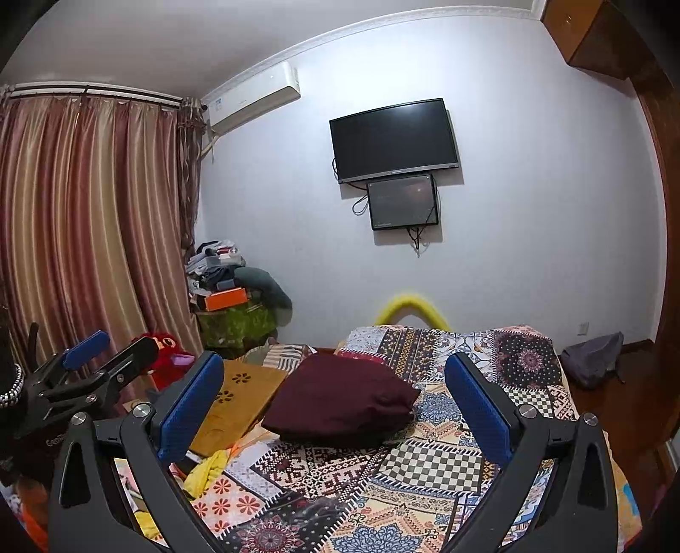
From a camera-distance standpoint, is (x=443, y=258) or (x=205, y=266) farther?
(x=205, y=266)

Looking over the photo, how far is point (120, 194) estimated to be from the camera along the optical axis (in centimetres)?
127.6

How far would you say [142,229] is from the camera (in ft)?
4.646

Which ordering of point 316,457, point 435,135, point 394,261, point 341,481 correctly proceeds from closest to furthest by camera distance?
point 341,481 → point 316,457 → point 435,135 → point 394,261

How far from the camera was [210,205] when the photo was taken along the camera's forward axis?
204.8cm

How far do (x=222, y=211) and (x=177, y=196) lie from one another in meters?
0.411

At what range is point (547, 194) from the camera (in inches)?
42.07

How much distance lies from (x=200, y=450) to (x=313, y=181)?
5.213 ft

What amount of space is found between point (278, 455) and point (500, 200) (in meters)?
1.550

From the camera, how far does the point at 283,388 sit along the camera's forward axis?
0.552 meters

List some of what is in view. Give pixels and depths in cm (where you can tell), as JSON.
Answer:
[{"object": "wooden lap tray", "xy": [242, 400], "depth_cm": 81.2}, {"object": "grey bag", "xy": [595, 357]}, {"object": "yellow cloth", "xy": [204, 468], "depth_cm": 42.4}]

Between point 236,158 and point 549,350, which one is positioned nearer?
point 549,350

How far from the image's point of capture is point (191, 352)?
5.296ft

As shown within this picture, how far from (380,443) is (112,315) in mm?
1645

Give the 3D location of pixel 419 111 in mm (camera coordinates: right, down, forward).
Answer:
(503, -981, 1215)

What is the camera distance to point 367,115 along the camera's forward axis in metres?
1.337

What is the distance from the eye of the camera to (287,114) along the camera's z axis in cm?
158.5

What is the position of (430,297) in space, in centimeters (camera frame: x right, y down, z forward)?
(60.2, 8.8, 151.5)
